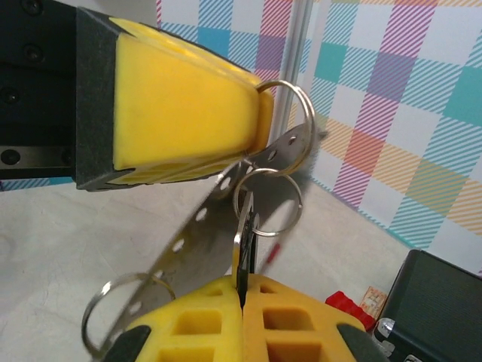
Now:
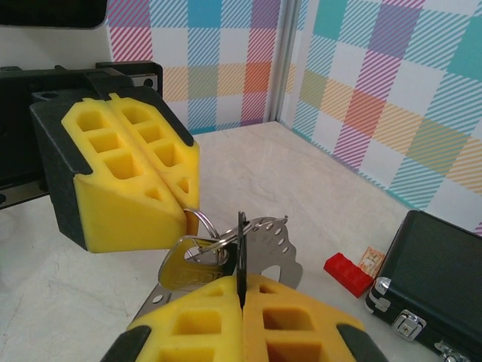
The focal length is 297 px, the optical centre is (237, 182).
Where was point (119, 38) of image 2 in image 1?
hidden
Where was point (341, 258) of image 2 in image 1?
[342, 296]
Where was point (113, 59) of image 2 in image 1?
hidden
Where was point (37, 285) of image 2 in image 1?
[22, 313]
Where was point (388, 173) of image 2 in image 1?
[388, 212]
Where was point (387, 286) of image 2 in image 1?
[391, 328]
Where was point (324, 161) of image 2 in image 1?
[324, 197]
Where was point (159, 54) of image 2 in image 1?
hidden
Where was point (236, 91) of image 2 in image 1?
hidden
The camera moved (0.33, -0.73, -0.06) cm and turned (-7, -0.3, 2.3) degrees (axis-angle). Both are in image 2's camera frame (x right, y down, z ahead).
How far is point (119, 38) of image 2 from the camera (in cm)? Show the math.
In image 1: hidden, so can't triangulate
Depth ≈ 62.4 cm
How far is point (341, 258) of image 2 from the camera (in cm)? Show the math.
In image 1: (342, 296)
Lens distortion: small
With the camera's turn undone = (342, 296) rotated by (7, 0.3, -2.3) degrees = (343, 252)
Disparity in y = 252 - 258 = -6 px, too small to triangulate
Depth ≈ 45.0 cm
